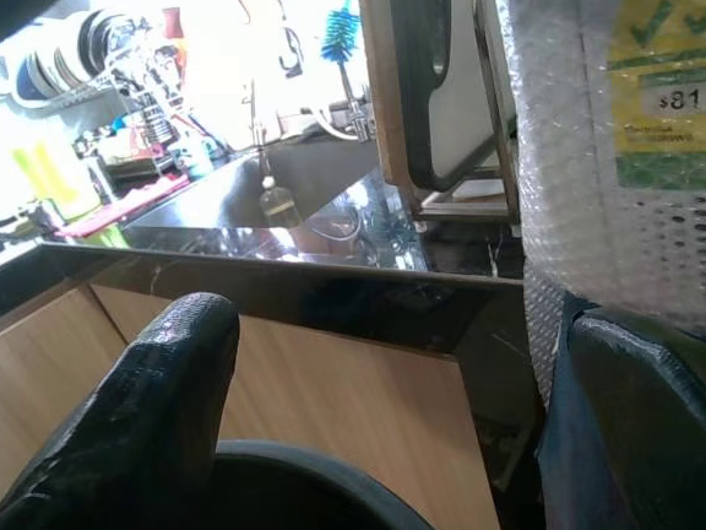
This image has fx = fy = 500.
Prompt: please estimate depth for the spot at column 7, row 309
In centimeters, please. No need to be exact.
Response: 109 cm or so.

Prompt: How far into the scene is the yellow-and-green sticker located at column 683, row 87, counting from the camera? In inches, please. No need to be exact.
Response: Around 6 in.

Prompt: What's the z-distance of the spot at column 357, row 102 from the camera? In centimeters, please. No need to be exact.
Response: The camera is 92 cm from the spot at column 357, row 102.

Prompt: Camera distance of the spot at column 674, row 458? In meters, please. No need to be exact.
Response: 0.07 m from the camera.

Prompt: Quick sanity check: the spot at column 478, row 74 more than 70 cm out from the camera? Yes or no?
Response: no

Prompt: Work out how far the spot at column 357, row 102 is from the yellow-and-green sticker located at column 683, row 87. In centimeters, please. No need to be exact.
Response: Estimated: 82 cm.

